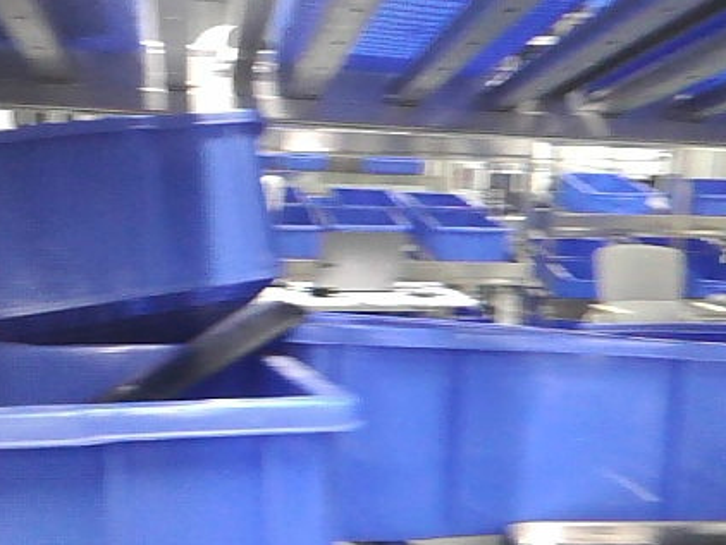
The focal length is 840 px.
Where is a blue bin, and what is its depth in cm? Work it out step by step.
Location: (498, 427)
Endpoints: (554, 519), (559, 333)
Size in pixels = sqrt((559 - 554)^2 + (519 - 333)^2) = 186 px
Actual size: about 15.3 cm
Depth = focal length * actual size / size in pixels = 840 * 15.3 / 186 = 69.1 cm
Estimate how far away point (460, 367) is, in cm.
66.0
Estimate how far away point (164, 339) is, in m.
0.796
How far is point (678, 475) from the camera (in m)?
0.713
